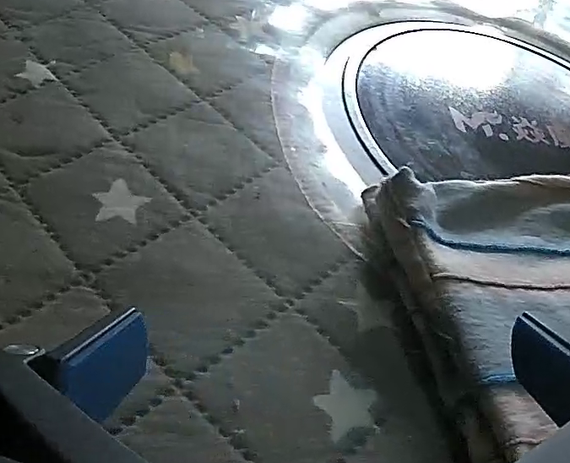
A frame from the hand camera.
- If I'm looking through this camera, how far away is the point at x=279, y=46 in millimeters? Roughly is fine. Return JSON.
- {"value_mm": 361}
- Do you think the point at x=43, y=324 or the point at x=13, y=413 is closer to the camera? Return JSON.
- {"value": "point at x=13, y=413"}
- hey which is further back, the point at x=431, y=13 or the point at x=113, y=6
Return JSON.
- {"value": "point at x=431, y=13"}
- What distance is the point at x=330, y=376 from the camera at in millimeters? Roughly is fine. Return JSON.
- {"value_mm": 219}
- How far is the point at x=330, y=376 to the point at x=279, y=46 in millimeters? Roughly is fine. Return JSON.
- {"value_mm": 214}
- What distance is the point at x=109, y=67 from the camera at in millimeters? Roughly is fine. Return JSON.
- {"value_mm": 315}
